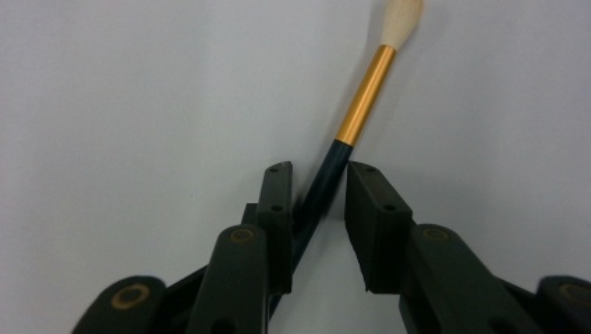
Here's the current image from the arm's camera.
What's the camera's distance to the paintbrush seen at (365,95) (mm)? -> I'd estimate 108 mm.
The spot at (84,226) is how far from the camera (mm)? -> It's about 114 mm away.
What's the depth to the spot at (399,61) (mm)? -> Estimated at 109 mm.
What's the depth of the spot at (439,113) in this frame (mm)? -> Looks like 110 mm.
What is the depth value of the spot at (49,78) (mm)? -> That's 111 mm.
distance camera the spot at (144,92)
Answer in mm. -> Around 111 mm.
